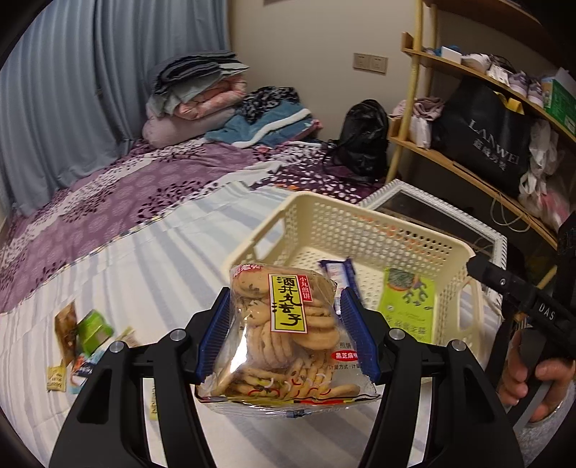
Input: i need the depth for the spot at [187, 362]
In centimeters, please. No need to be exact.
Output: 6 centimeters
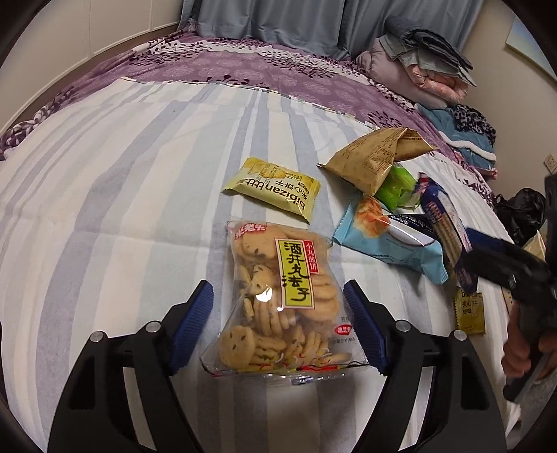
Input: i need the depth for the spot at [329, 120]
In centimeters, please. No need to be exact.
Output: 44 centimeters
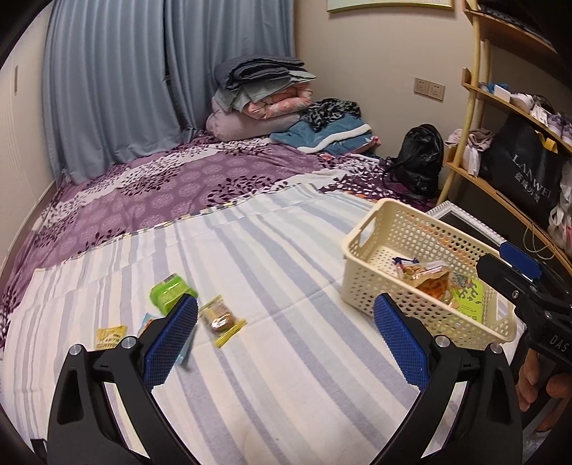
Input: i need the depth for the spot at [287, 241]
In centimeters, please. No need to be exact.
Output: 45 centimeters
